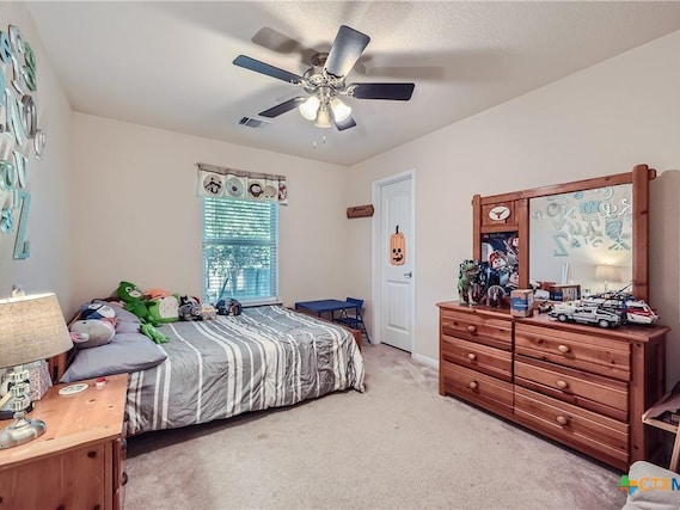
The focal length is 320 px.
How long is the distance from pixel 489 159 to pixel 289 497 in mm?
2956

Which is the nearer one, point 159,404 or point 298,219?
point 159,404

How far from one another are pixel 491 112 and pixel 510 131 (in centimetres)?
28

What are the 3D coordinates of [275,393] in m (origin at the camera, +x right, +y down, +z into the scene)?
(-0.49, 1.05, 2.43)

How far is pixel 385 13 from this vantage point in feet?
5.66

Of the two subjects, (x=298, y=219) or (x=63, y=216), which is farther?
(x=298, y=219)

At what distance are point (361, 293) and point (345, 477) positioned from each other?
295cm

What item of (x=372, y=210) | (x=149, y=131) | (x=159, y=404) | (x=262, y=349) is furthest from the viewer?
(x=372, y=210)

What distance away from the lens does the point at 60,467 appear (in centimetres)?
107

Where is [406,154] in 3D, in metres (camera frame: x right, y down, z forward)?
(0.79, -1.19, 3.80)

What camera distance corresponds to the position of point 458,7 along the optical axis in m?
1.69

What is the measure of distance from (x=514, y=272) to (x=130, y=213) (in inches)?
147

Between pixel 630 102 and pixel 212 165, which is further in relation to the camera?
pixel 212 165

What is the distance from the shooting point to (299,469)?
72.0 inches

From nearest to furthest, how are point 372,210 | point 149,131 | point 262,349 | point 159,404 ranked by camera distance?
point 159,404 → point 262,349 → point 149,131 → point 372,210

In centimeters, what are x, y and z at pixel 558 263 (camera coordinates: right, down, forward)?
(164, 6, 242)

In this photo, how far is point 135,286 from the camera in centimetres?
329

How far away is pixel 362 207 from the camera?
448cm

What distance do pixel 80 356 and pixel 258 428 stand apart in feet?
3.97

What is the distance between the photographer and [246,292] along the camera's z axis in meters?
4.07

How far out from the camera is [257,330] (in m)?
2.87

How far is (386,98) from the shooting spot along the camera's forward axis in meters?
2.12

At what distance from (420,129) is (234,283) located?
9.19ft
